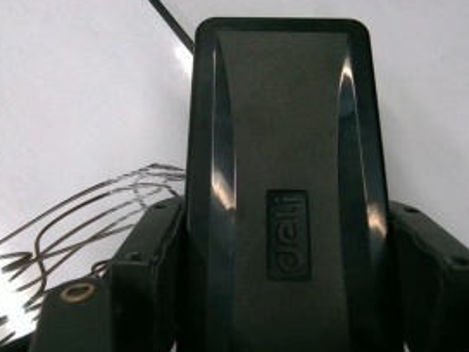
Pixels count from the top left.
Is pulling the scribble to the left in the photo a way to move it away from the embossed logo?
Yes

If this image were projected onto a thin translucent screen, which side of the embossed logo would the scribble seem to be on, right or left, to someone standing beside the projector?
Left

